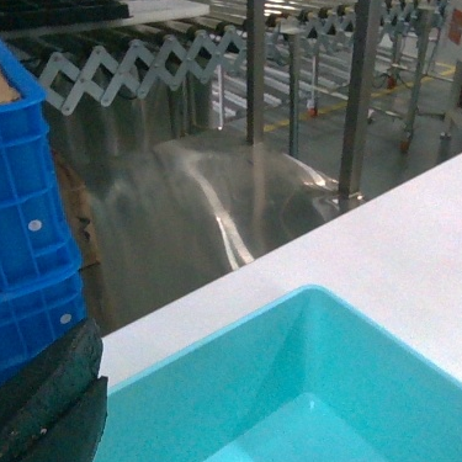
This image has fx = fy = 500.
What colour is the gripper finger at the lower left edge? Black or very dark
how far to the blue box at pixel (316,409) from the fingertips
(in meters) Roughly 0.31 m.
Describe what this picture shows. An empty plastic bin sits on a white surface next to stacked crates, with metal posts and an expandable conveyor in the background of an industrial space.
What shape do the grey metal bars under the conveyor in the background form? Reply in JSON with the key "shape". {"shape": "criss-cross zigzag"}
